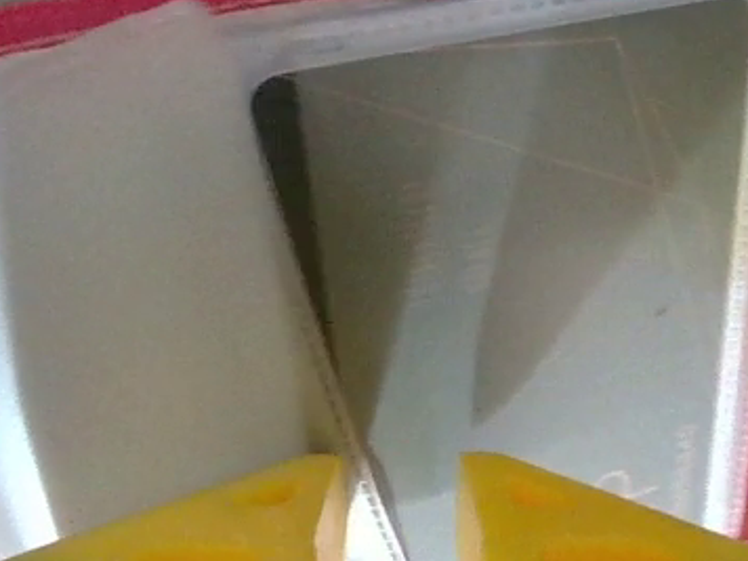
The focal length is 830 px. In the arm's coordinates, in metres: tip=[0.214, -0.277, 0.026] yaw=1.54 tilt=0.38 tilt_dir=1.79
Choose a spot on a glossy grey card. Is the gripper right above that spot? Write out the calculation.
Glossy grey card: pixel (545, 251)
Where the gripper would land: (387, 479)
Offset right in the picture ≈ 0.018 m
Offset up in the picture ≈ 0.027 m
Picture right, in the arm's axes = (cos(yaw), sin(yaw)) = (cos(1.54), sin(1.54)) = (0.031, 1.000)
Picture up, in the arm's axes = (-sin(yaw), cos(yaw)) = (-1.000, 0.031)
Move = offset right · picture right + offset up · picture up = 0.018 · (0.031, 1.000) + 0.027 · (-1.000, 0.031) = (-0.026, 0.019) m
Target = tip + move = (0.214, -0.277) + (-0.026, 0.019) = (0.188, -0.258) m
Distance to move = √((-0.026)² + 0.019²) = 0.032 m
Lined up (within 0.02 m)? 0.032 ≥ 0.02, so no
